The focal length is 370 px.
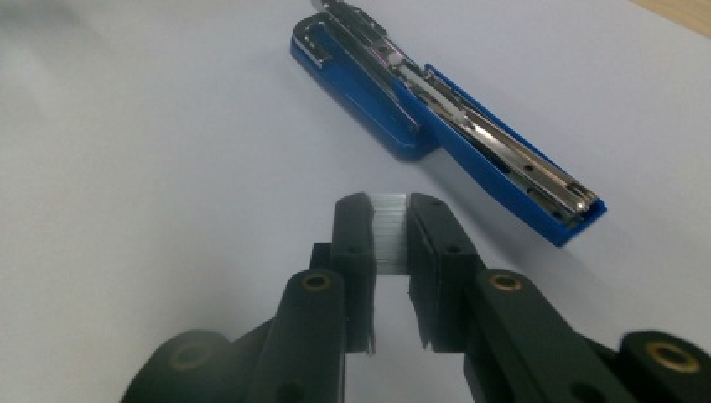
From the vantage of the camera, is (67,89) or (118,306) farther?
(67,89)

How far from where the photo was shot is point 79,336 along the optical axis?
0.529ft

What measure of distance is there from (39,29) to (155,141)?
0.174 m

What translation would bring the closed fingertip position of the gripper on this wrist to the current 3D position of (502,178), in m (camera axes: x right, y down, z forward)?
(0.054, -0.016, 0.044)

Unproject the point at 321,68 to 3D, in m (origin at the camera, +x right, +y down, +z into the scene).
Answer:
(-0.021, -0.083, 0.228)

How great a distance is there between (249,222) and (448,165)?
111mm

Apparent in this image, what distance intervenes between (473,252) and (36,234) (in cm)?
22.4

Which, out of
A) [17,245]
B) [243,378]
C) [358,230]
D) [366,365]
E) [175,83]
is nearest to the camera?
[243,378]

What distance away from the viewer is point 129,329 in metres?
0.162

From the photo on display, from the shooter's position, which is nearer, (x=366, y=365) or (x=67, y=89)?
(x=366, y=365)

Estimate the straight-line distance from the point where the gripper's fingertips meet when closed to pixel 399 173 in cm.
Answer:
9.1

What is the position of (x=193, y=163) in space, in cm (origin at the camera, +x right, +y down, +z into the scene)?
(-9.3, -2.1, 20.9)

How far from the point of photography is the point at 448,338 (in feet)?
0.247

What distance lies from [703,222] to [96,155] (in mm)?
328

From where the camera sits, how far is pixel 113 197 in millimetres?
199

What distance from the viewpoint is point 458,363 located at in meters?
0.149

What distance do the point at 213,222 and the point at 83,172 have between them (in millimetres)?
91

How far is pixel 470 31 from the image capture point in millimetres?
261

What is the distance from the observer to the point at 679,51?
240 millimetres

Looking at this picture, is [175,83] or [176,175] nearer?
[176,175]

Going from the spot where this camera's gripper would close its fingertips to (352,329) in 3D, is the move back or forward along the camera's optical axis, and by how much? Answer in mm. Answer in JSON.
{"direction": "back", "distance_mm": 39}

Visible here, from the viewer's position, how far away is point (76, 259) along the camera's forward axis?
0.181m

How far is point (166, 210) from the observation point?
0.635 feet

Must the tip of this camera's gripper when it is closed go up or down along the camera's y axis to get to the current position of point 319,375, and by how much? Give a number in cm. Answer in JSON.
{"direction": "down", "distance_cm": 1.7}

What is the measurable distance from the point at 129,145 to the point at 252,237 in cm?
10.5

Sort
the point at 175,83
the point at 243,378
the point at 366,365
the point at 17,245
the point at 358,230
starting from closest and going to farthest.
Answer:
the point at 243,378 < the point at 358,230 < the point at 366,365 < the point at 17,245 < the point at 175,83

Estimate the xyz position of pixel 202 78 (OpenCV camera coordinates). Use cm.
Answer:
(-10.4, -8.3, 24.7)
